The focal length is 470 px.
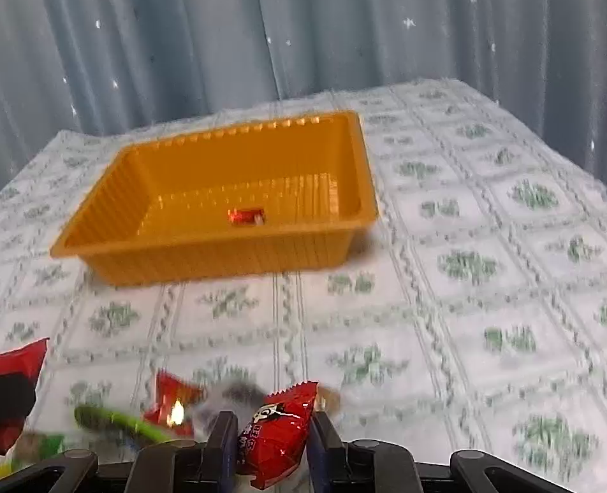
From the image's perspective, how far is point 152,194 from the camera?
0.538 m

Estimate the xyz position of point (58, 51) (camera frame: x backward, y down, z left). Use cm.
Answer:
(-76.6, -38.6, 45.0)

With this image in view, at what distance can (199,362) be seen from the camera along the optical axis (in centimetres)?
32.9

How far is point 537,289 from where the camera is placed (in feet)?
1.111

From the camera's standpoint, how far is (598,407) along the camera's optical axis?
242 millimetres

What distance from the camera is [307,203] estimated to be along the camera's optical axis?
485 mm

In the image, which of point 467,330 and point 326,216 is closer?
point 467,330

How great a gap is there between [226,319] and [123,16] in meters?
0.689

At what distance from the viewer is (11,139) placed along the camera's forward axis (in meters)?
0.850

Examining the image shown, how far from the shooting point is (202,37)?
77.9 centimetres

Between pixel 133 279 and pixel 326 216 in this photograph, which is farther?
pixel 326 216

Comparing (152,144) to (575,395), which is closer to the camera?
(575,395)

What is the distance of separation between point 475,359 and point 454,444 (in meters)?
0.069

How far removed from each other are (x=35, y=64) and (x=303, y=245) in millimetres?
746

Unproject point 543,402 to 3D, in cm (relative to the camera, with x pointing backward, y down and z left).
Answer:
(-25.5, 9.0, -14.9)

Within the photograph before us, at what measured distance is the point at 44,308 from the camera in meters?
0.410

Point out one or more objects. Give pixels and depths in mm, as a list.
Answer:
- glossy red packet (277, 432): 127 mm

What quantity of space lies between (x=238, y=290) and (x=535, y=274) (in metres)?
0.244
